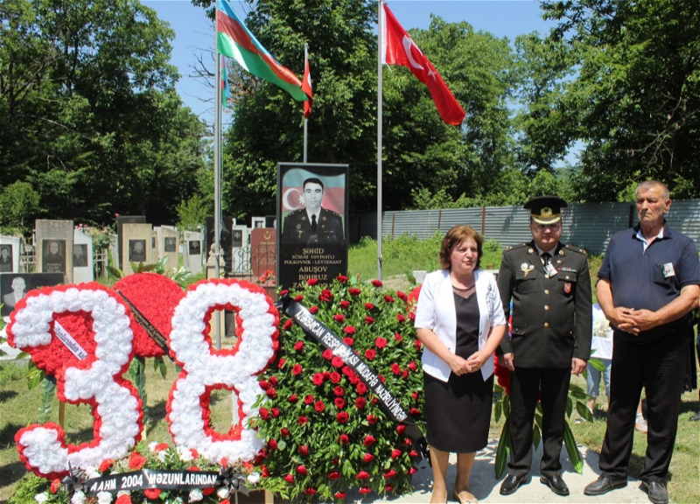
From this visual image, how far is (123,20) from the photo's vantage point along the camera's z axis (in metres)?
31.8

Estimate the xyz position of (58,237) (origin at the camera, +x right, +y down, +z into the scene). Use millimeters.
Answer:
(-5625, -278, 11516)

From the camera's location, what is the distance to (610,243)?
13.0ft

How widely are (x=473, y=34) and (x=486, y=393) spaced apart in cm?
4022

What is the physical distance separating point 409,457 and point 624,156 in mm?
17859

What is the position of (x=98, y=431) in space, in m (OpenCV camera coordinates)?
(-1.56, 1.12, 3.71)

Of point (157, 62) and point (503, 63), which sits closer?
point (157, 62)

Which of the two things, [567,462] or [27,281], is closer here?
[567,462]

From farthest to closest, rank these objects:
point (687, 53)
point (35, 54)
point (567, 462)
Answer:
point (35, 54)
point (687, 53)
point (567, 462)

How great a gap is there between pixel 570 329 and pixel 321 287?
1.64 meters

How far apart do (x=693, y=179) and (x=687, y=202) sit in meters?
2.24

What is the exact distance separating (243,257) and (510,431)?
11806 millimetres

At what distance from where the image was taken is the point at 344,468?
3549 millimetres

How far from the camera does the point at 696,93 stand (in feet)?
56.3

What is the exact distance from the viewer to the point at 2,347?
20.9 ft

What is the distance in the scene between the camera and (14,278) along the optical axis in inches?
272

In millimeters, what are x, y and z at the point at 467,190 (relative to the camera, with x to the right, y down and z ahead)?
(7215, -3782, 36625)

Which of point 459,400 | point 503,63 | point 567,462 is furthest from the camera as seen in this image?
point 503,63

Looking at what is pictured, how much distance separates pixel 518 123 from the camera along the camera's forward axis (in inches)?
871

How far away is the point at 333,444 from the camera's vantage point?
11.8ft

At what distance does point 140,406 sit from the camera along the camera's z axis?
3.84 meters

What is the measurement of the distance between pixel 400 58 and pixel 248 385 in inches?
226
